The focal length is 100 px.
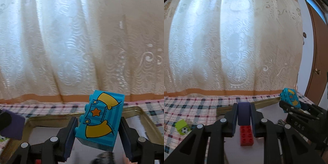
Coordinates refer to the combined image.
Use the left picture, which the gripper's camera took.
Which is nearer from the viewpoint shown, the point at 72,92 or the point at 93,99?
the point at 93,99

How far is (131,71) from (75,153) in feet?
0.88

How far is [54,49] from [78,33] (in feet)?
0.32

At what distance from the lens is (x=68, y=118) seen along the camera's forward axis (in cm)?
24.0

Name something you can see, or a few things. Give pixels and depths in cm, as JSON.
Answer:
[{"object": "purple block", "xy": [13, 126], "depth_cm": 11.3}, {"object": "turquoise brick", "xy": [100, 121], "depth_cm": 9.5}]

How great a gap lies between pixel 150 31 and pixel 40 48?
0.34 metres

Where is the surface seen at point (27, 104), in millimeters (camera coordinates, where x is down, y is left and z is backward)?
(95, 251, -415)

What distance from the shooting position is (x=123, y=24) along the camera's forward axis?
0.780ft

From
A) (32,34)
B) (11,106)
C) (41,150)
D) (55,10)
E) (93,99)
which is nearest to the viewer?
(41,150)

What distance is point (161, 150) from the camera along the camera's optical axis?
0.156ft

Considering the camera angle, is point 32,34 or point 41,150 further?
point 32,34

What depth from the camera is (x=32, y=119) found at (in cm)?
23.8

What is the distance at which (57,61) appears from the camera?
32.7 cm

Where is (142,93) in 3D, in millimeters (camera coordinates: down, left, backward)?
(35, -201, -305)

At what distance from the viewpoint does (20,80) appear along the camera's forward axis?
415 millimetres

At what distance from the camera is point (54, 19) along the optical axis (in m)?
0.27

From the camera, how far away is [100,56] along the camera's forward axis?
0.30m

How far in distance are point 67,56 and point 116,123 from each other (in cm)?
26.0
